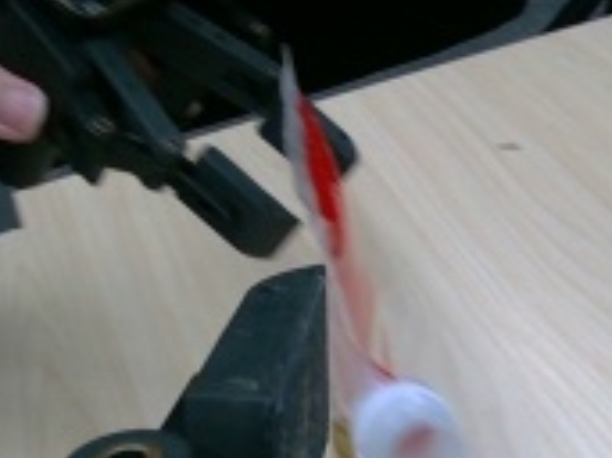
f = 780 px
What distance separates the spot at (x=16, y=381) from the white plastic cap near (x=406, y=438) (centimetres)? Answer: ~30.9 centimetres
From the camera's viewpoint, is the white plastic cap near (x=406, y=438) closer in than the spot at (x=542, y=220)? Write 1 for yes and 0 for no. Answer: 1
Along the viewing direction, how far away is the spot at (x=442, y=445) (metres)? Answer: It's about 0.155 metres away.
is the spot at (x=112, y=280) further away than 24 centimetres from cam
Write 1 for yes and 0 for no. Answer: 1
